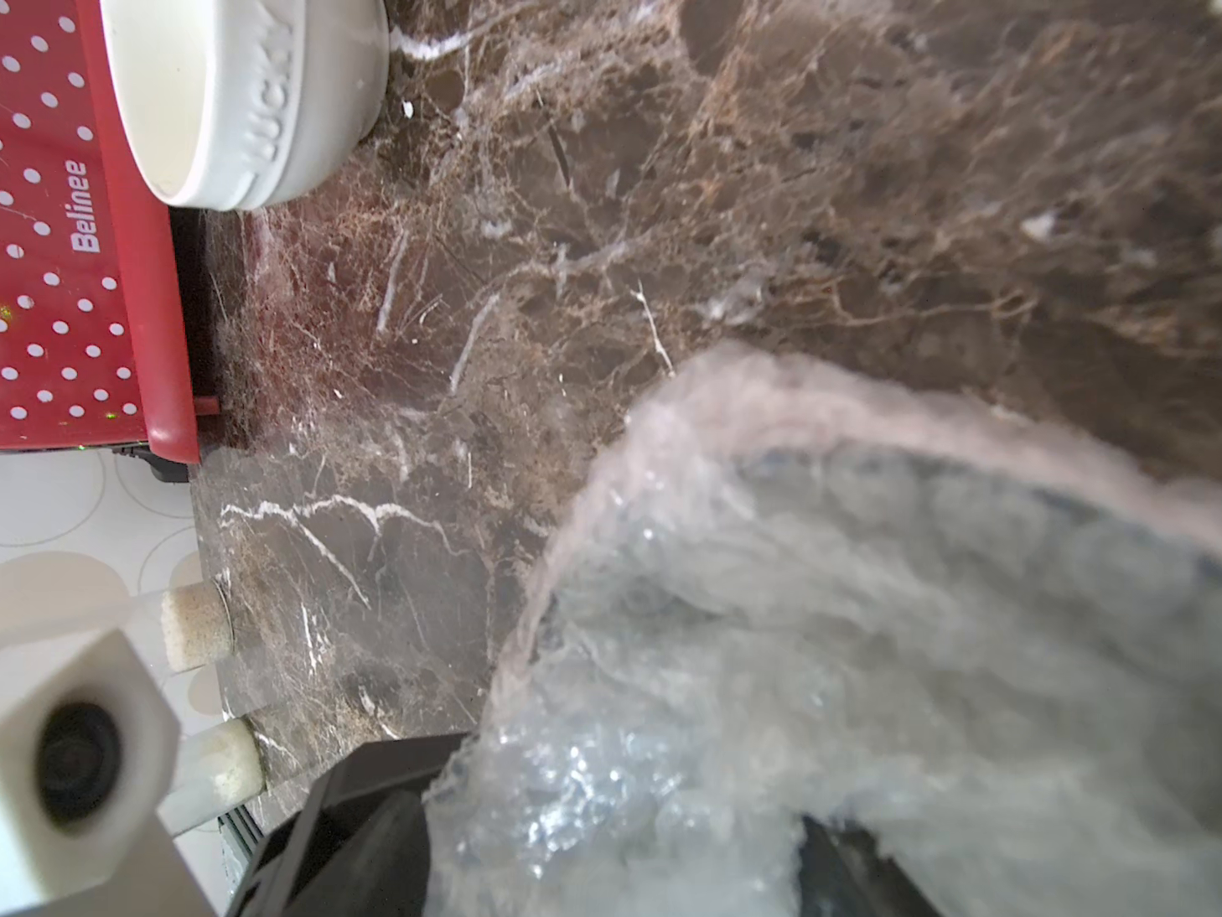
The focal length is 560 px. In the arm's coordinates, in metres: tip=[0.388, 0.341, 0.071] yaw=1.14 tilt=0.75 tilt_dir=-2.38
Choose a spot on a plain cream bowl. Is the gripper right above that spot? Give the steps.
Plain cream bowl: pixel (248, 85)
Spot straight below the gripper: (771, 683)
Offset right in the picture ≈ -0.132 m
Offset up in the picture ≈ 0.139 m
Picture right, in the arm's axes = (cos(yaw), sin(yaw)) = (cos(1.14), sin(1.14)) = (0.418, 0.909)
Picture up, in the arm's axes = (-sin(yaw), cos(yaw)) = (-0.909, 0.418)
Move = offset right * picture right + offset up * picture up = -0.132 * (0.418, 0.909) + 0.139 * (-0.909, 0.418) = (-0.182, -0.062) m
New position = tip + move = (0.388, 0.341) + (-0.182, -0.062) = (0.206, 0.279) m
Distance to move = sqrt((-0.182)^2 + (-0.062)^2) = 0.192 m
Lined up (within 0.02 m)? 0.192 >= 0.02, so no
